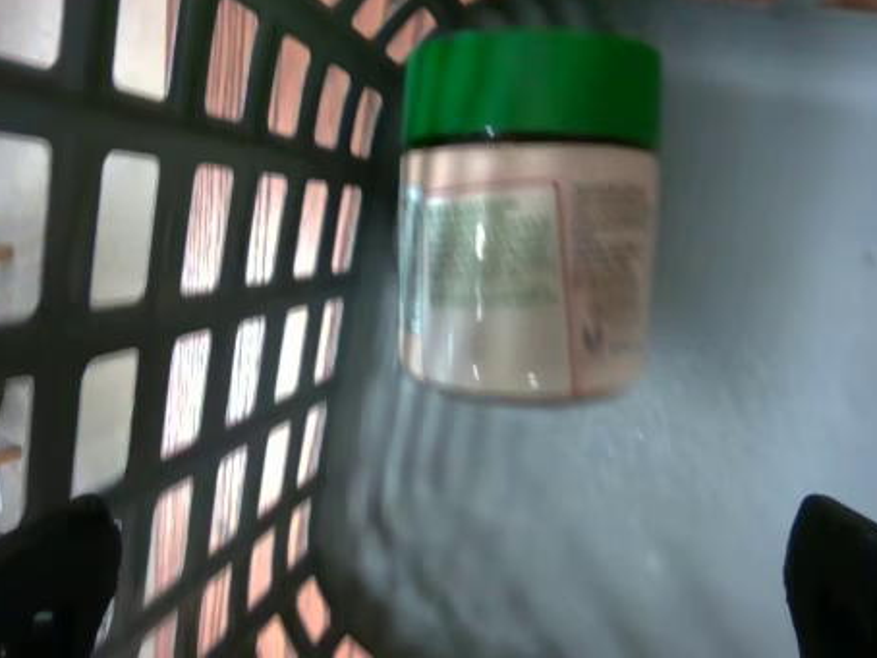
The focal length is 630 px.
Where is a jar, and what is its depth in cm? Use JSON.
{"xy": [532, 101], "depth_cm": 13.9}
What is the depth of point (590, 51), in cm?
14.0
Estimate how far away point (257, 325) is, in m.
0.160
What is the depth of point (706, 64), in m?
0.186
